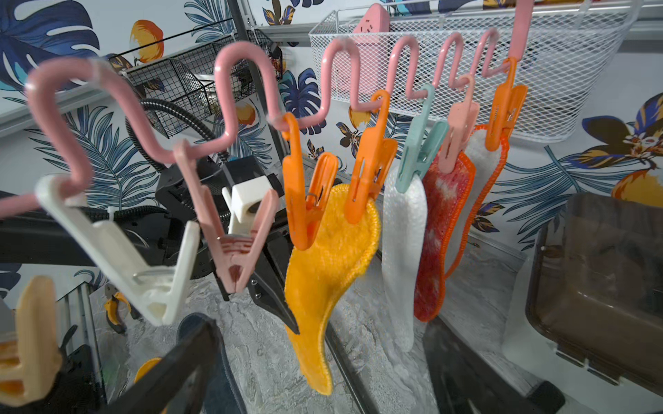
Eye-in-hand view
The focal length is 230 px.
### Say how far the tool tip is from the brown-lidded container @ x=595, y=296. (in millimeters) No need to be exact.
309 mm

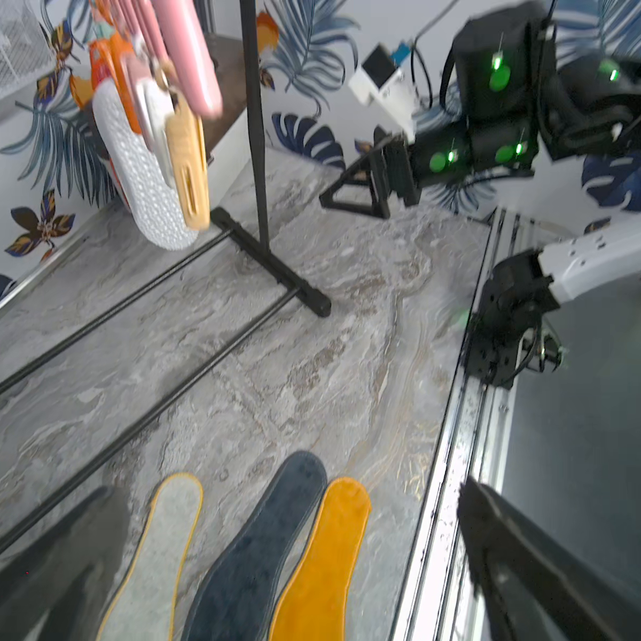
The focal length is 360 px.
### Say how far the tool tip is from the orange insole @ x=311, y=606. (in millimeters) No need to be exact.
412 mm

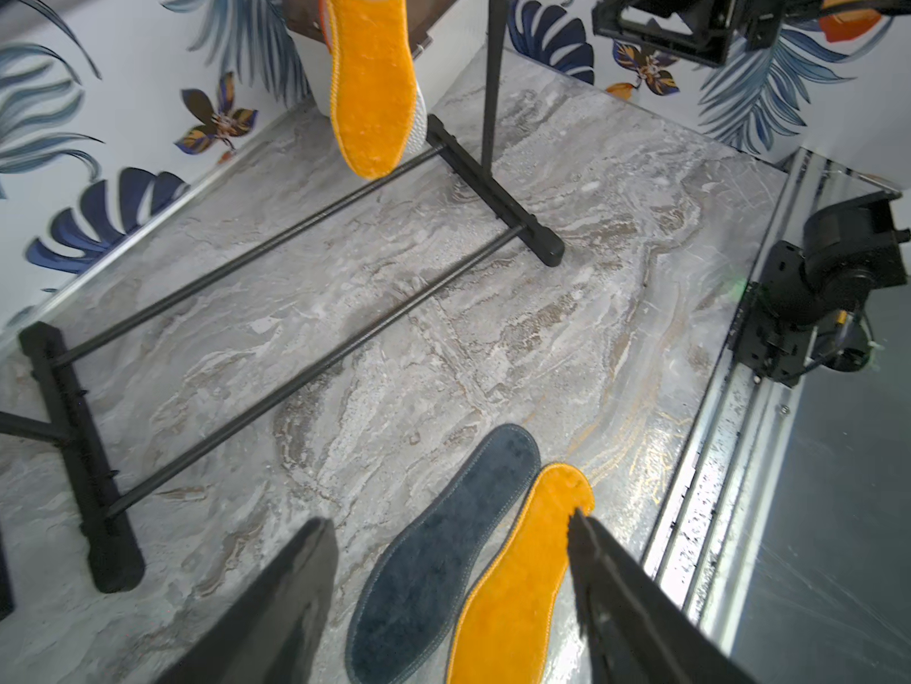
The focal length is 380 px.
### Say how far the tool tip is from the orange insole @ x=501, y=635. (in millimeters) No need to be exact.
331 mm

